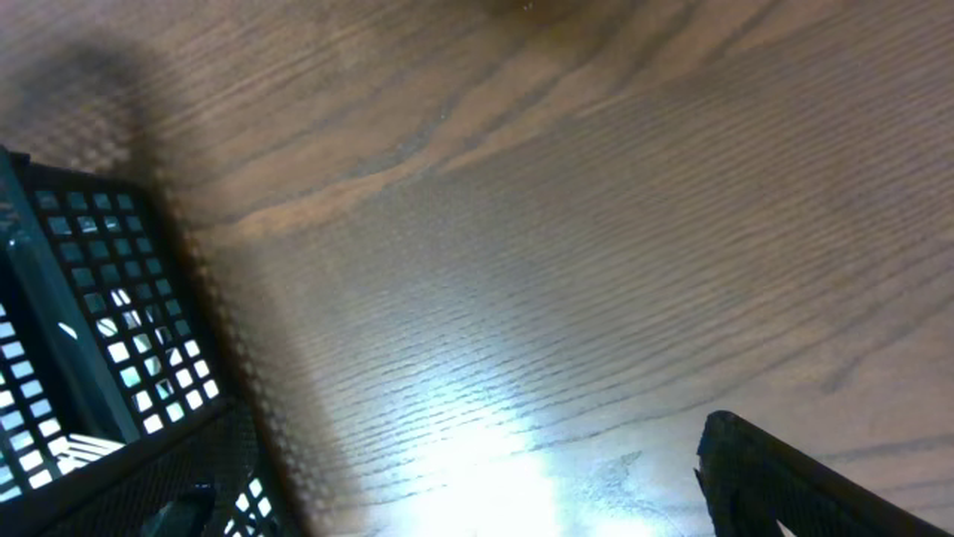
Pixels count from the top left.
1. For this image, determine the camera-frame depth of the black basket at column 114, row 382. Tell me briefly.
Somewhere near 20 centimetres.
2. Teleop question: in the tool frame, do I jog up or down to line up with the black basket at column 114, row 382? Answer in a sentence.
Move down.
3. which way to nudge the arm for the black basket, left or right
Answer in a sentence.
Pretty sure it's left.
